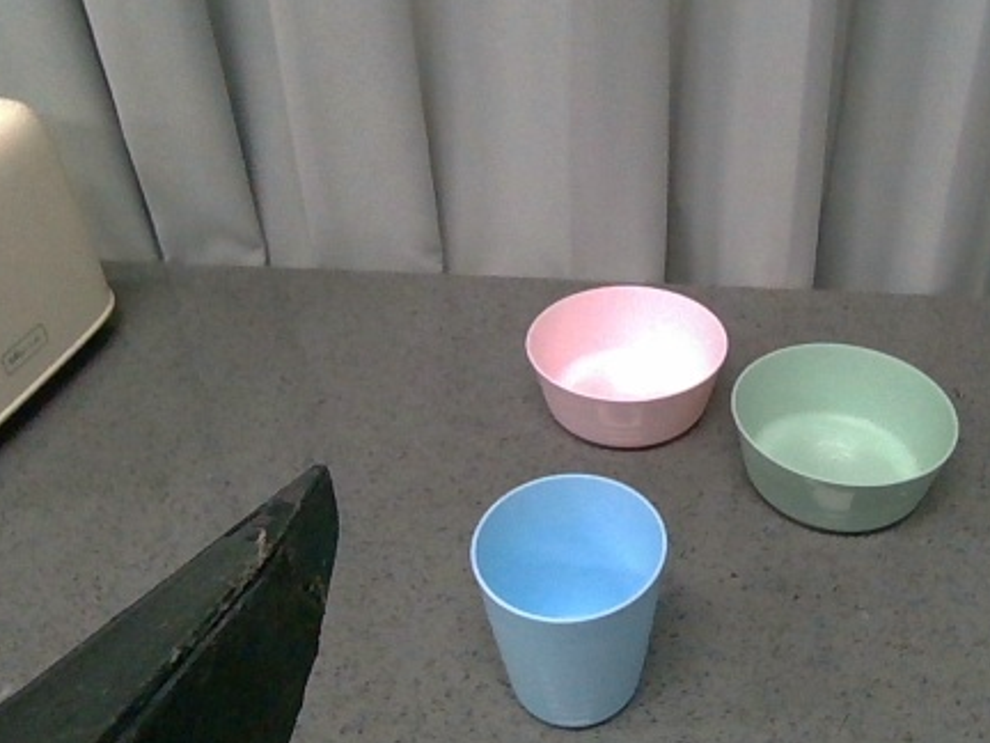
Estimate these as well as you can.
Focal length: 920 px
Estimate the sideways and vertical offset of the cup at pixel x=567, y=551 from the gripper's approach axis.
Left 0.032 m; down 0.239 m.
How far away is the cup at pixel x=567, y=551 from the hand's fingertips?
0.326 m.
